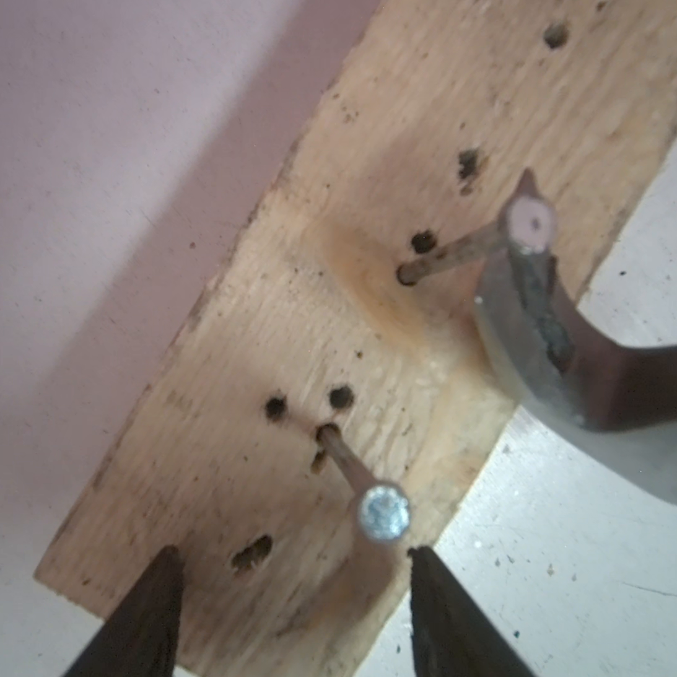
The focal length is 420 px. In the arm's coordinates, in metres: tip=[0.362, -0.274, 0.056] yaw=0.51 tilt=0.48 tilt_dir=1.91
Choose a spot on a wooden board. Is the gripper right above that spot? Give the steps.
Wooden board: pixel (305, 321)
Going straight down, the gripper lands at: (291, 559)
Error right in the image ≈ 0.003 m
Error up in the image ≈ 0.053 m
Image right, in the arm's axes = (cos(yaw), sin(yaw)) = (cos(0.51), sin(0.51)) = (0.873, 0.488)
Image up, in the arm's axes = (-sin(yaw), cos(yaw)) = (-0.488, 0.873)
Move = error right × image right + error up × image up = 0.003 × (0.873, 0.488) + 0.053 × (-0.488, 0.873) = (-0.023, 0.048) m
New position = tip + move = (0.362, -0.274) + (-0.023, 0.048) = (0.339, -0.226) m
Length of the move = √((-0.023)² + 0.048²) = 0.053 m
Lined up (within 0.02 m)? 0.053 ≥ 0.02, so no
